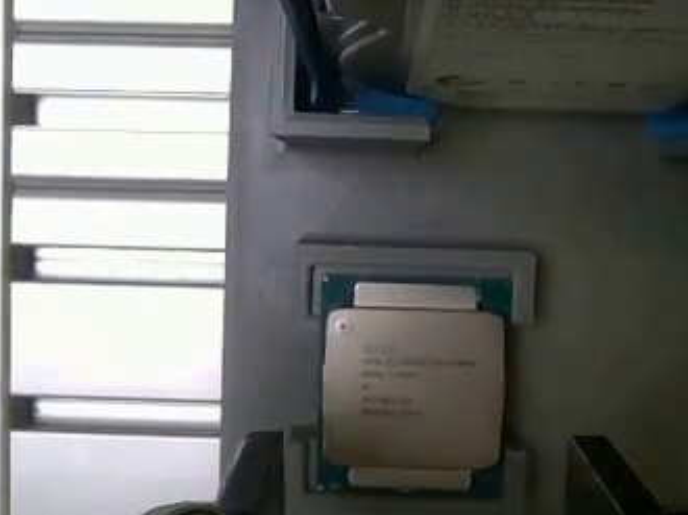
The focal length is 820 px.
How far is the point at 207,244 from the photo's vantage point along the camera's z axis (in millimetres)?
215

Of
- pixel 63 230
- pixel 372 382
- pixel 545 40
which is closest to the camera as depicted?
pixel 545 40

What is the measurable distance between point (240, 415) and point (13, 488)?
0.068 m

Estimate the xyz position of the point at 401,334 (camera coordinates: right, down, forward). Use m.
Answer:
(0.013, 0.018, 0.193)

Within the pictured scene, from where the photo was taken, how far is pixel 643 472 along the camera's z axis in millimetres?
206

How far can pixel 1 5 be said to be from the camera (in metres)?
0.211

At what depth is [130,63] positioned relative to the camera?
8.36 inches

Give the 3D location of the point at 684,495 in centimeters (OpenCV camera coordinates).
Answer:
(8.6, 6.0, 20.7)

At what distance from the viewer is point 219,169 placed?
8.37 inches

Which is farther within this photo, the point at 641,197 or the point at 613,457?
the point at 641,197

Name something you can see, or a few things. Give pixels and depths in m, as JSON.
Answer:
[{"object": "cpu", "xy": [415, 384], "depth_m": 0.194}]

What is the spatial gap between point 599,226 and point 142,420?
129 millimetres

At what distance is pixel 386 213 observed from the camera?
20.3cm

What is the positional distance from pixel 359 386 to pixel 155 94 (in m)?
0.092

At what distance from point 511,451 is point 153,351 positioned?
95 mm

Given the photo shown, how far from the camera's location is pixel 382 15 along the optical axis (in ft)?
0.367

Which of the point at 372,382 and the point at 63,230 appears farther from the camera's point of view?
the point at 63,230

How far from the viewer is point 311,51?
0.477 feet
